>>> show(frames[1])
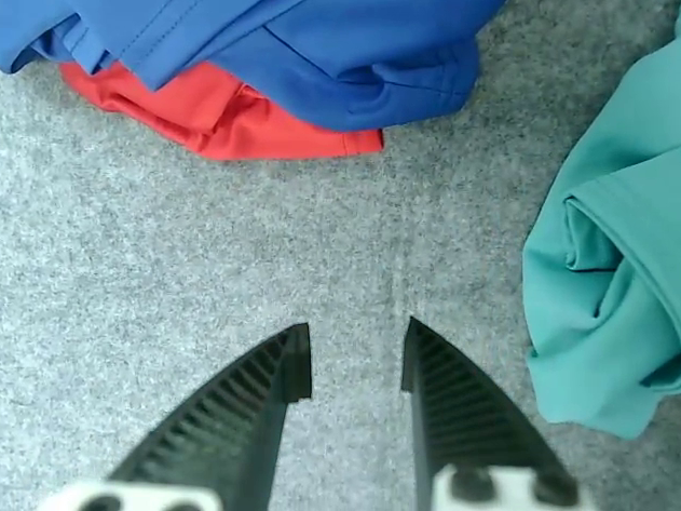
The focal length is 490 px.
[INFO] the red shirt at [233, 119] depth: 8.8 inches
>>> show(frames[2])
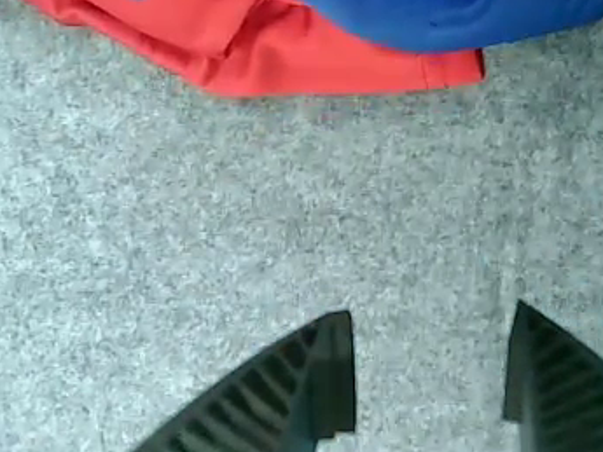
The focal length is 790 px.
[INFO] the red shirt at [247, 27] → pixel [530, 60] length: 3.4 inches
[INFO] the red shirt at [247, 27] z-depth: 9.4 inches
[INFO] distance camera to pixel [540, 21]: 8.7 inches
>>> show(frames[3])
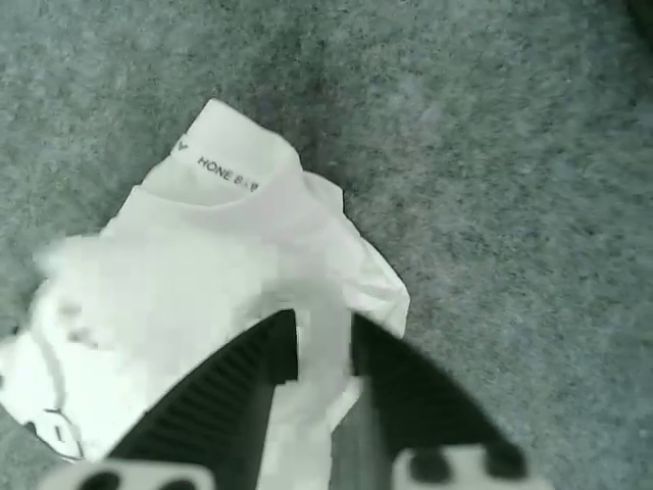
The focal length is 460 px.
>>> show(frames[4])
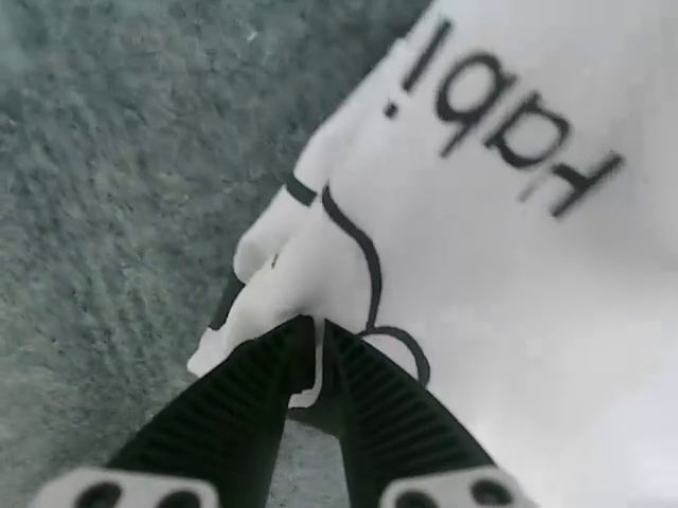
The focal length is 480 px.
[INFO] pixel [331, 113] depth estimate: 5.1 inches
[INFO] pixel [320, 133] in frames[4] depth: 5.1 inches
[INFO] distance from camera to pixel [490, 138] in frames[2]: 9.4 inches
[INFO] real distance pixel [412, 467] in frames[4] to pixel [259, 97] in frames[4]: 3.9 inches
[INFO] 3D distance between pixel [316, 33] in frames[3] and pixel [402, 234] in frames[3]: 3.7 inches
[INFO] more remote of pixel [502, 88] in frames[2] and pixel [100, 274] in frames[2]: pixel [100, 274] in frames[2]
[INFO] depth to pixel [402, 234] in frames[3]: 8.0 inches
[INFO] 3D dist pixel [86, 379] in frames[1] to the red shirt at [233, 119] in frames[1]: 6.4 inches
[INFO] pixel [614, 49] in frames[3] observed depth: 7.5 inches
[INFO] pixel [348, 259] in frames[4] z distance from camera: 5.2 inches
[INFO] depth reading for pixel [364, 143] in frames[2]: 9.8 inches
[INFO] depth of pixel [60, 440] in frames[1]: 10.8 inches
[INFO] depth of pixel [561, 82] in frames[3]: 7.6 inches
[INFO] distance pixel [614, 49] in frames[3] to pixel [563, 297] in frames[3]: 4.1 inches
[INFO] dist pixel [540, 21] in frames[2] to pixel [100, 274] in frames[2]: 6.5 inches
